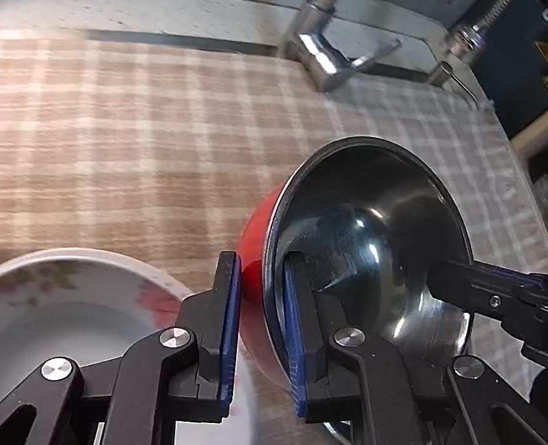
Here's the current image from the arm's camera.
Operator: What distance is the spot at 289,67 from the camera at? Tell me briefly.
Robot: The distance from the camera to the spot at 289,67 is 38.8 centimeters.
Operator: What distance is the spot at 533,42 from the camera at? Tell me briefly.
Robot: The distance from the camera to the spot at 533,42 is 47.4 centimeters.
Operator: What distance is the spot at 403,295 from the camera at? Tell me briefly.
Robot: The distance from the camera to the spot at 403,295 is 17.5 centimeters.
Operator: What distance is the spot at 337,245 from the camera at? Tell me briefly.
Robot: The distance from the camera to the spot at 337,245 is 17.0 centimeters.
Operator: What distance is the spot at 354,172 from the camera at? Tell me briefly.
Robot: The distance from the camera to the spot at 354,172 is 15.7 centimeters.
